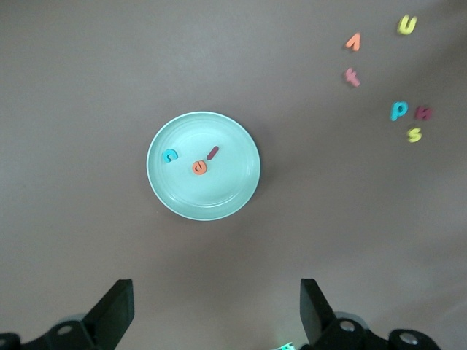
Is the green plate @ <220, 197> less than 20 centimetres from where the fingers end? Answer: No.
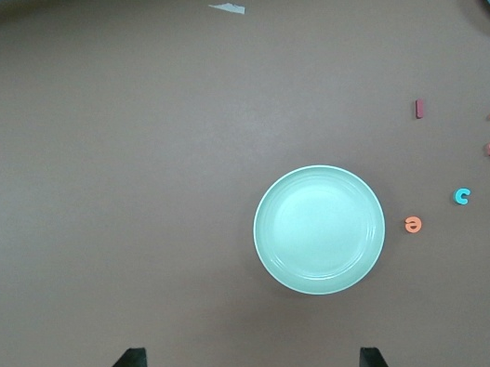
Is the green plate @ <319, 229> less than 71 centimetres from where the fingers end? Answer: Yes.
